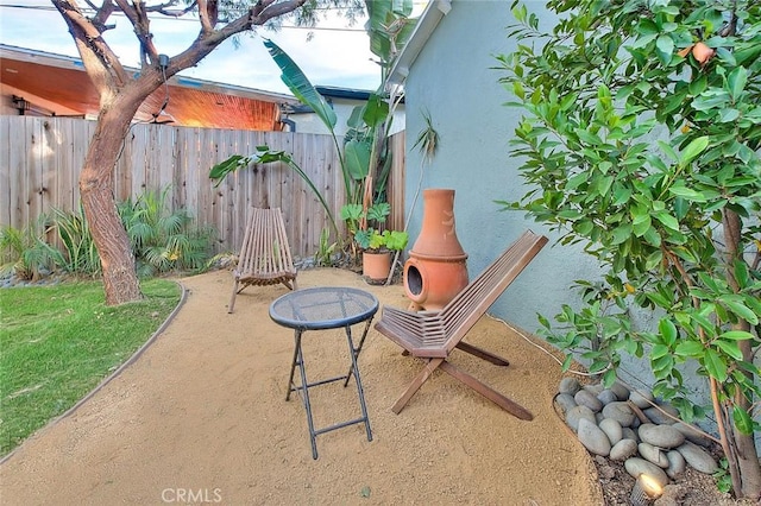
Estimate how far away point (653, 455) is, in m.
1.625
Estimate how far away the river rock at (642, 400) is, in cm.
196.7
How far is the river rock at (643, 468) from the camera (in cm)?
157.9
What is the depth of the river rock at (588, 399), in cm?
201.8
